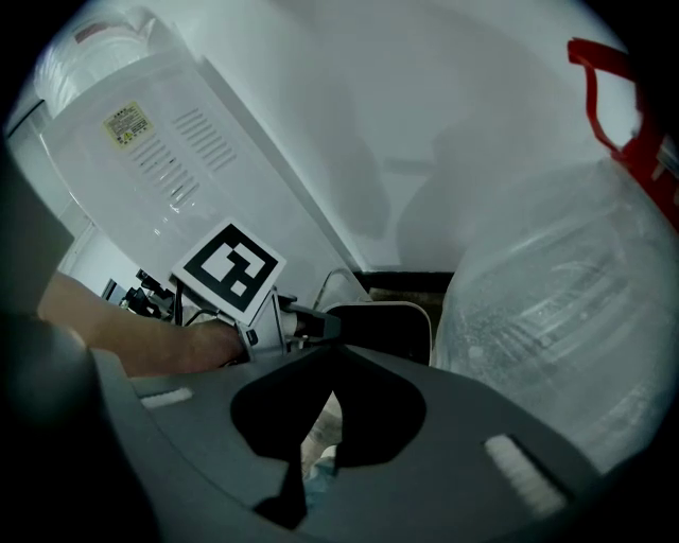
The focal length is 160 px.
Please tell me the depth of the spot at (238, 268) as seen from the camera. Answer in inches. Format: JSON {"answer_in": 4.2}
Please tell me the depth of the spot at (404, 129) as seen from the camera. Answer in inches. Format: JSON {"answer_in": 6.5}
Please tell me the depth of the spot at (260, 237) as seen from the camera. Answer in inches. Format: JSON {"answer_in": 10.1}
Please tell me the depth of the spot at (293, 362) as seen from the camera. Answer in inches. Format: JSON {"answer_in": 3.1}
